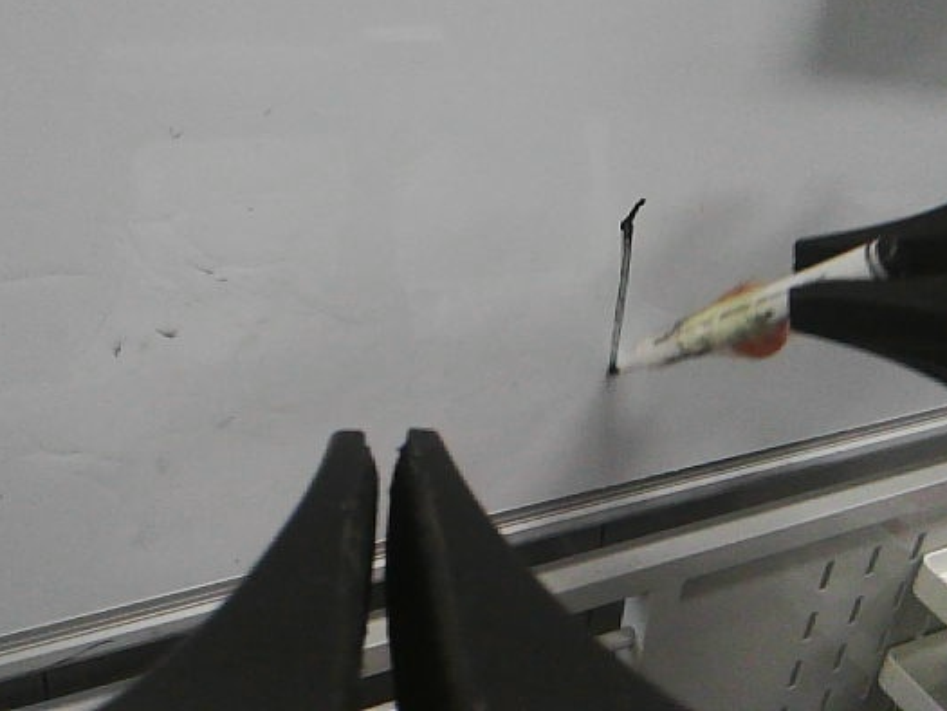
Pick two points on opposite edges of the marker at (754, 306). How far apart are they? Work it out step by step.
Real size ≈ 1.9 cm
Edge pixels: (748, 290), (765, 335)
Apparent size = sqrt((765 - 748)^2 + (335 - 290)^2) = 48 px
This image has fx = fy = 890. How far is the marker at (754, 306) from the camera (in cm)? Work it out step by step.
Distance = focal length * real size / apparent size = 890 * 1.9 / 48 = 35.2 cm
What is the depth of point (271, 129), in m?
0.30
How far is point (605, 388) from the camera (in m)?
0.41
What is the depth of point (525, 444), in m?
0.40
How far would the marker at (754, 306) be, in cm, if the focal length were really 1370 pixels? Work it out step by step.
Distance = focal length * real size / apparent size = 1370 * 1.9 / 48 = 54.2 cm
